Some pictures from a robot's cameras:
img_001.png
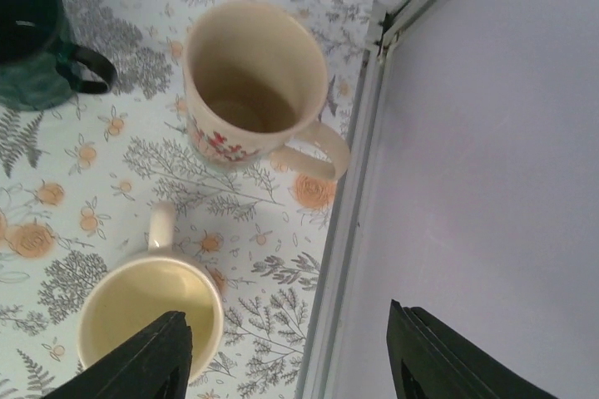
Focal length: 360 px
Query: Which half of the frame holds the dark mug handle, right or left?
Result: left
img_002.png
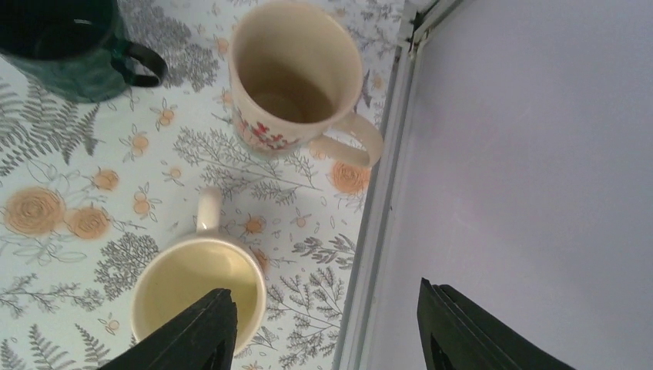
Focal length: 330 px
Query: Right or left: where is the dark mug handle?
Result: left
